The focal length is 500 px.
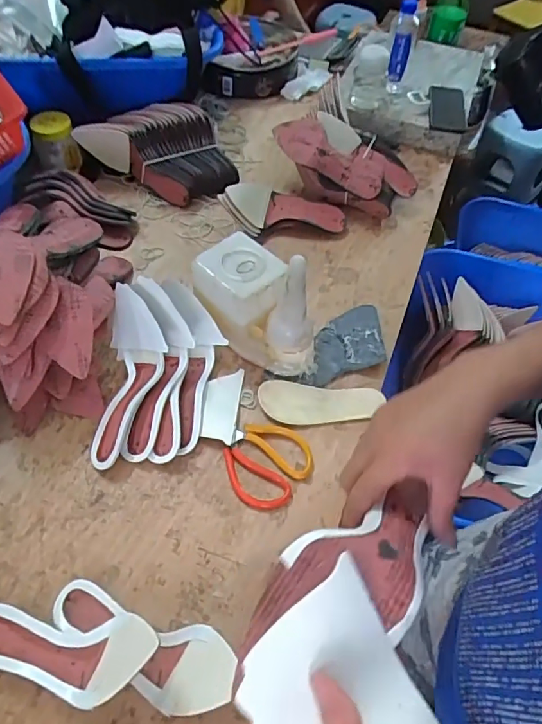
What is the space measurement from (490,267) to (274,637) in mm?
967

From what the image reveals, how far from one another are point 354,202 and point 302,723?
0.86 m

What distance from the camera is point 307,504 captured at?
0.65 meters

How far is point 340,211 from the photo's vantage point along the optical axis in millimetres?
948

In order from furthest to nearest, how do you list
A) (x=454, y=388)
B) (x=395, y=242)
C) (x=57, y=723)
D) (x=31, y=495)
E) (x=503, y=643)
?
1. (x=395, y=242)
2. (x=31, y=495)
3. (x=57, y=723)
4. (x=454, y=388)
5. (x=503, y=643)

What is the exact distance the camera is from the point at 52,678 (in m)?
0.50

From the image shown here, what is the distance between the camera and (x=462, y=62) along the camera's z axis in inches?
48.61

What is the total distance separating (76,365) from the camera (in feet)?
2.08

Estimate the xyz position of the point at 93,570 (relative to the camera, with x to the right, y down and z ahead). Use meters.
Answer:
(-0.208, 0.245, 0.590)

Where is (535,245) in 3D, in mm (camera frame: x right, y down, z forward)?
(875, -386, 1665)

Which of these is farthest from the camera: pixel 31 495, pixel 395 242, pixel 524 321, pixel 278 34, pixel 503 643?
pixel 278 34

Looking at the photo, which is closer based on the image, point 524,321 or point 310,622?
point 310,622

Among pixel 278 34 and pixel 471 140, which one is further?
pixel 471 140

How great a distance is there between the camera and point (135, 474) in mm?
663

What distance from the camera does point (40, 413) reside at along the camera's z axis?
69.3cm

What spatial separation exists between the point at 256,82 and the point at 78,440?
0.92m

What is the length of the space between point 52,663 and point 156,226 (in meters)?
0.70

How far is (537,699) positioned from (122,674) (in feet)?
1.19

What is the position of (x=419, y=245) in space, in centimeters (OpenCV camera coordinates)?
(28.0, -21.9, 95.0)

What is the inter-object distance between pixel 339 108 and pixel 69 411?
869mm

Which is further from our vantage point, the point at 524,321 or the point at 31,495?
the point at 524,321

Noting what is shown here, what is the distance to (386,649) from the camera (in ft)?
0.98

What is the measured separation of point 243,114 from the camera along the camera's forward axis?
1.16 metres
